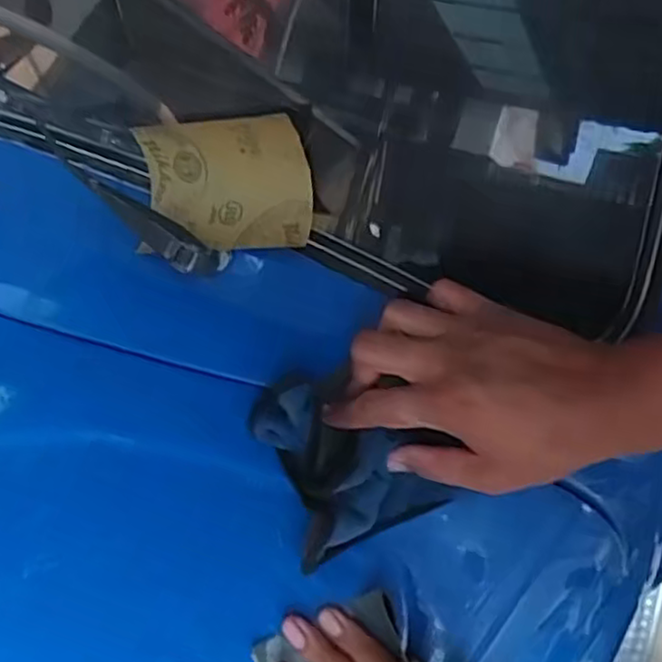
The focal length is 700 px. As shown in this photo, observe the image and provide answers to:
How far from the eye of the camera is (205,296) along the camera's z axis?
1.757 feet

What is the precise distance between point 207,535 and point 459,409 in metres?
0.200

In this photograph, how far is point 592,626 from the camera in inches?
19.08

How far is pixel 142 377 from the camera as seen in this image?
1.717 feet

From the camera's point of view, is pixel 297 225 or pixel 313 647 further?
pixel 297 225

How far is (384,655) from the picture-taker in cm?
43.8

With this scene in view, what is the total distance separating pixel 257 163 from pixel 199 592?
30.7 cm

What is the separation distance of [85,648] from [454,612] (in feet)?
0.799

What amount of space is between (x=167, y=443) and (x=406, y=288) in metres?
0.206

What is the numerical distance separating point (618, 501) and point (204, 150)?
39.5 cm

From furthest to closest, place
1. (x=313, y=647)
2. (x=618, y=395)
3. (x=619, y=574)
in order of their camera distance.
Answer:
1. (x=619, y=574)
2. (x=313, y=647)
3. (x=618, y=395)

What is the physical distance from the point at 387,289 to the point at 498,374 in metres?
0.136

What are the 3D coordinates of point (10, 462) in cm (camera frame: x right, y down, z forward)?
(-23.2, 9.5, 50.8)

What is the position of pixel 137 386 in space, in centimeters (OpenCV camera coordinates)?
(-14.3, 4.1, 52.1)

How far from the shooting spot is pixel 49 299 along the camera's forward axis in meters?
0.559

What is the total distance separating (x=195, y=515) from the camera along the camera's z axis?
19.14 inches

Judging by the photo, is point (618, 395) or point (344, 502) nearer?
point (618, 395)

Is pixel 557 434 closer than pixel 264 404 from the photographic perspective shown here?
Yes

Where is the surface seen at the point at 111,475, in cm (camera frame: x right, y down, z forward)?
(-15.5, 10.3, 49.9)

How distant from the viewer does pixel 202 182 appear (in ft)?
1.797

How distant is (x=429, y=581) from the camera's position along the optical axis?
471 mm

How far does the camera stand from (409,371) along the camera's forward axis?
1.411 ft

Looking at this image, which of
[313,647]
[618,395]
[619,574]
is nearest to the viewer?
[618,395]
